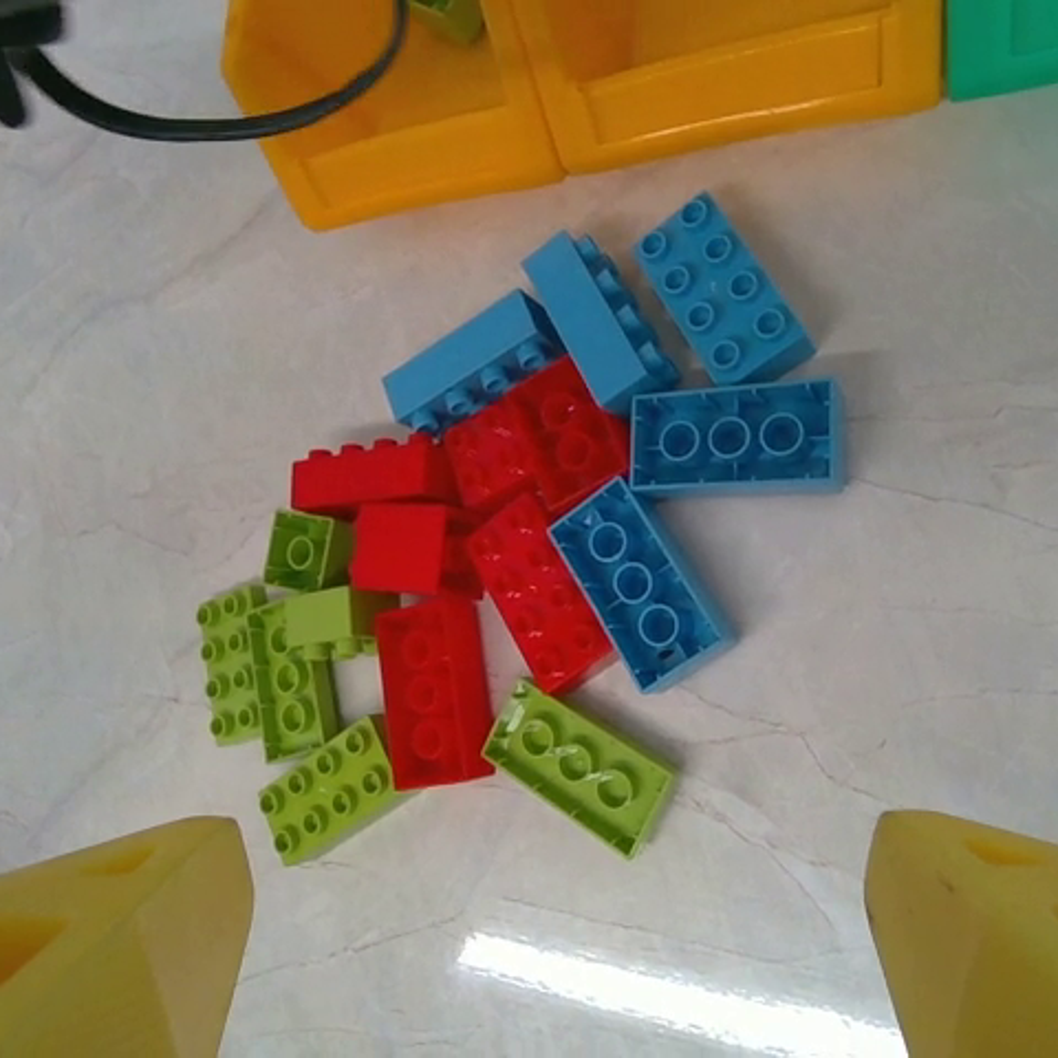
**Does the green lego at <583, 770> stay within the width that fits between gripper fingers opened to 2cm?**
no

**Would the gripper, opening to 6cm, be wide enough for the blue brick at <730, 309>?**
yes

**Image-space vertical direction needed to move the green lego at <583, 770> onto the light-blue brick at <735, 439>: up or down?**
up

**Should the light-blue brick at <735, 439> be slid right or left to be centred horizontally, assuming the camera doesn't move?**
left

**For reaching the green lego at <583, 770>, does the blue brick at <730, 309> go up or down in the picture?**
down

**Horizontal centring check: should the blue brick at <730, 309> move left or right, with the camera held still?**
left

